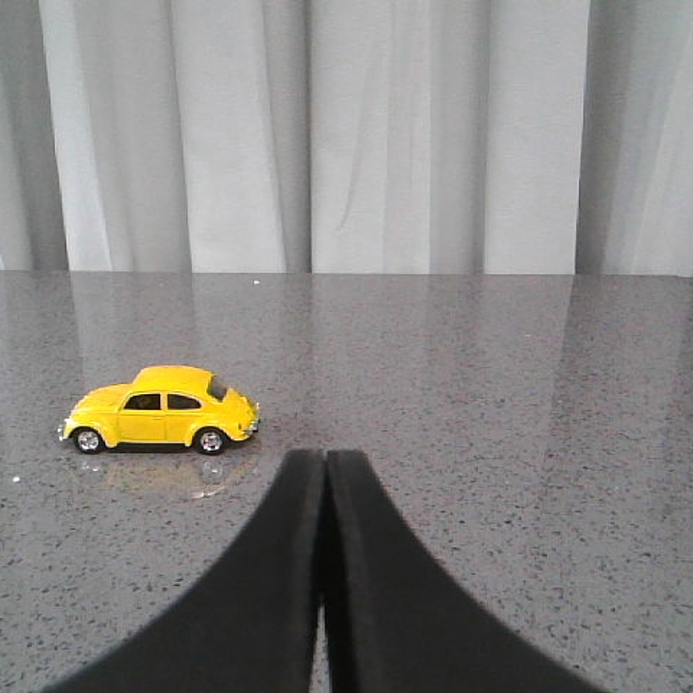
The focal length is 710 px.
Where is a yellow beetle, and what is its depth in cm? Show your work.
Location: (182, 404)
Edges: (74, 408), (257, 410)
Apparent size = sqrt((257 - 74)^2 + (410 - 408)^2) = 183 px
Real size ≈ 10.2 cm
Distance = focal length * real size / apparent size = 710 * 10.2 / 183 = 39.6 cm
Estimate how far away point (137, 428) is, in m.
0.394
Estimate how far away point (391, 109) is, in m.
0.683
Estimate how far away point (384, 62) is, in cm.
66.6
